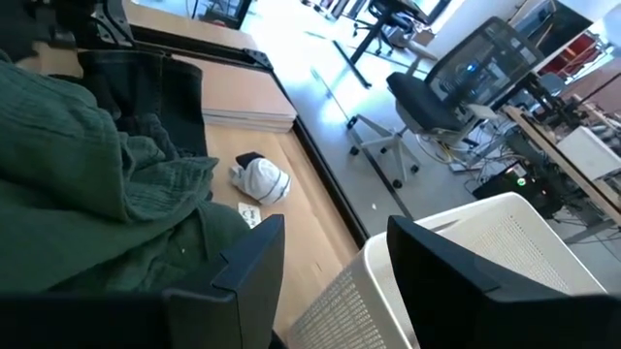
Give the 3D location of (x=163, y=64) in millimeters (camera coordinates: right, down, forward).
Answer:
(-229, -174, 489)

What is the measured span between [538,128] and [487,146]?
0.625 meters

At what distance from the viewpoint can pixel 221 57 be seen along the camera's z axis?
27.28 inches

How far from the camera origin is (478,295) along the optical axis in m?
0.059

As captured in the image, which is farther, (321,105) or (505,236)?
(321,105)

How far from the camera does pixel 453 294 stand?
0.067m

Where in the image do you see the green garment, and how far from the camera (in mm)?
(79, 174), 181 mm

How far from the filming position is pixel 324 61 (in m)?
3.146

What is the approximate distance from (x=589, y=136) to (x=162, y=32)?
295.8cm

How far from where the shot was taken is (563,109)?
110.93 inches

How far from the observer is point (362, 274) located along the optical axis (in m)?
0.238

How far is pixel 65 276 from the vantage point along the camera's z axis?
17.2 cm

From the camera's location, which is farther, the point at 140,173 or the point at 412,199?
the point at 412,199

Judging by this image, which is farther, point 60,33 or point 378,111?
point 378,111

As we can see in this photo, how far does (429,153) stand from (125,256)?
124.86 inches

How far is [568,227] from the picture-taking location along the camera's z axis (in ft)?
9.624

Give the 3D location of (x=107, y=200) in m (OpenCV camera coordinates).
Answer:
(-0.120, 0.015, 0.185)

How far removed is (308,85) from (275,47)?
493 millimetres
